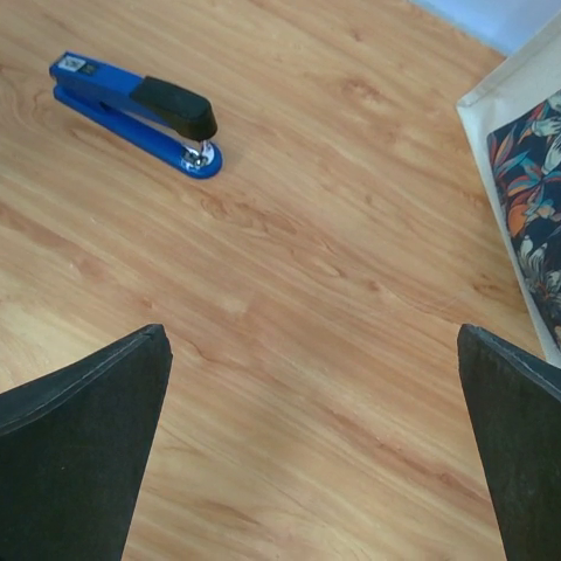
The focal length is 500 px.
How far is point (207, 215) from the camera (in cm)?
41.6
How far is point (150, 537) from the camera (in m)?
0.327
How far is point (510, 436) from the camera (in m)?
0.109
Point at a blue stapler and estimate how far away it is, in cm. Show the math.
Location: (119, 98)
Edges: (59, 59), (218, 148)
Size in pixels = √((218 - 59)² + (148 - 59)²) = 182 px
Physical size ≈ 14.1 cm
Depth = focal length · physical size / size in pixels = 500 · 14.1 / 182 = 38.7 cm
